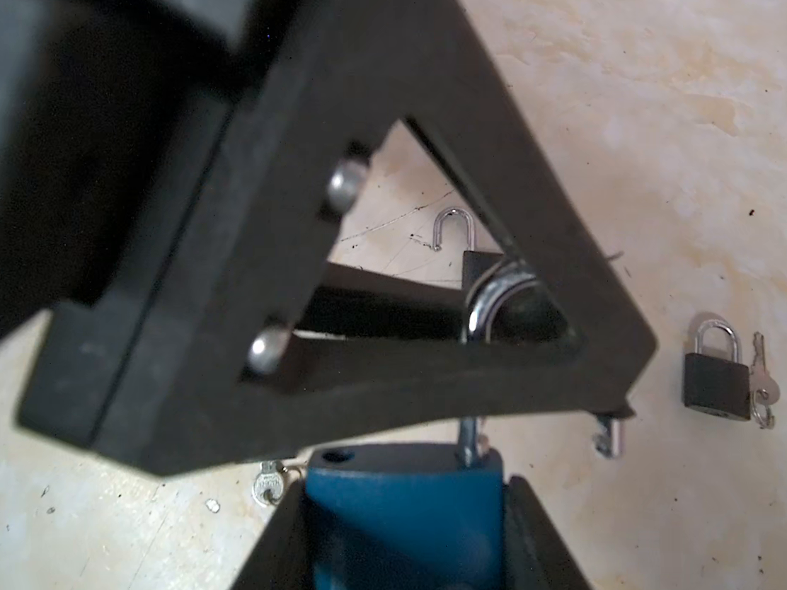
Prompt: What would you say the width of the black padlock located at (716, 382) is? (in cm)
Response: 3.5 centimeters

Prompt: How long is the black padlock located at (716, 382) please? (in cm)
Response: 5.4 centimeters

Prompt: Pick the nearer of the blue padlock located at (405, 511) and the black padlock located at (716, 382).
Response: the blue padlock

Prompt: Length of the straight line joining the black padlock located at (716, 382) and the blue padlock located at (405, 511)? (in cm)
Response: 25.4 centimeters

